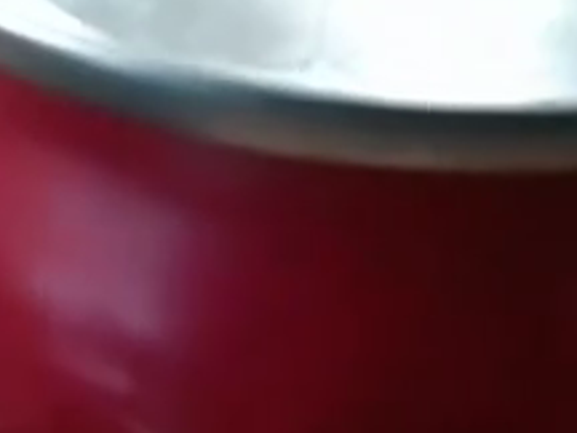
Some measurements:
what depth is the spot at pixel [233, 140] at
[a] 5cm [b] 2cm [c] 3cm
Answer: a
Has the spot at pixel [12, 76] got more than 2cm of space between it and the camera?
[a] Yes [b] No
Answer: a
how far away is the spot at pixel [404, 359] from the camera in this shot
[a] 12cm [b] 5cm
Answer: b
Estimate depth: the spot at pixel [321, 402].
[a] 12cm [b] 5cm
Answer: b
